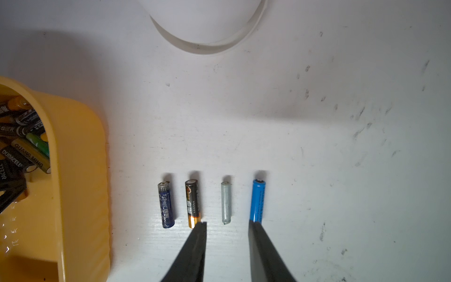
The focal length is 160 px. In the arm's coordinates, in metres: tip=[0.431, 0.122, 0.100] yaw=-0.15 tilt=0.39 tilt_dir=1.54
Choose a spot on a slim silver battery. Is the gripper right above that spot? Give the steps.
Slim silver battery: at (226, 187)
Going straight down, the gripper lands at: (229, 182)
Gap right in the picture ≈ -0.003 m
Gap up in the picture ≈ -0.005 m
Picture right, in the arm's axes = (cos(yaw), sin(yaw)) = (cos(-0.15), sin(-0.15)) = (0.989, -0.149)
Picture up, in the arm's axes = (-sin(yaw), cos(yaw)) = (0.149, 0.989)
Move = gap right * picture right + gap up * picture up = -0.003 * (0.989, -0.149) + (-0.005) * (0.149, 0.989) = (-0.004, -0.004) m
Goal = tip + move = (0.431, 0.122) + (-0.004, -0.004) = (0.427, 0.118) m
Distance to move = sqrt((-0.004)^2 + (-0.004)^2) = 0.006 m
Lined up (within 0.02 m)? 0.006 < 0.02, so yes
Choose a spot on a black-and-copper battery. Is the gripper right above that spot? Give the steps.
Black-and-copper battery: at (191, 186)
Going straight down, the gripper lands at: (229, 182)
Gap right in the picture ≈ -0.041 m
Gap up in the picture ≈ -0.003 m
Picture right, in the arm's axes = (cos(yaw), sin(yaw)) = (cos(-0.15), sin(-0.15)) = (0.989, -0.149)
Picture up, in the arm's axes = (-sin(yaw), cos(yaw)) = (0.149, 0.989)
Move = gap right * picture right + gap up * picture up = -0.041 * (0.989, -0.149) + (-0.003) * (0.149, 0.989) = (-0.041, 0.003) m
Goal = tip + move = (0.431, 0.122) + (-0.041, 0.003) = (0.390, 0.125) m
Distance to move = sqrt((-0.041)^2 + 0.003^2) = 0.041 m
Lined up (within 0.02 m)? 0.041 >= 0.02, so no
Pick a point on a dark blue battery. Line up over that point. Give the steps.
Dark blue battery: at (168, 221)
Going straight down, the gripper lands at: (229, 182)
Gap right in the picture ≈ -0.069 m
Gap up in the picture ≈ -0.042 m
Picture right, in the arm's axes = (cos(yaw), sin(yaw)) = (cos(-0.15), sin(-0.15)) = (0.989, -0.149)
Picture up, in the arm's axes = (-sin(yaw), cos(yaw)) = (0.149, 0.989)
Move = gap right * picture right + gap up * picture up = -0.069 * (0.989, -0.149) + (-0.042) * (0.149, 0.989) = (-0.074, -0.031) m
Goal = tip + move = (0.431, 0.122) + (-0.074, -0.031) = (0.357, 0.091) m
Distance to move = sqrt((-0.074)^2 + (-0.031)^2) = 0.080 m
Lined up already (within 0.02 m)? 0.080 >= 0.02, so no
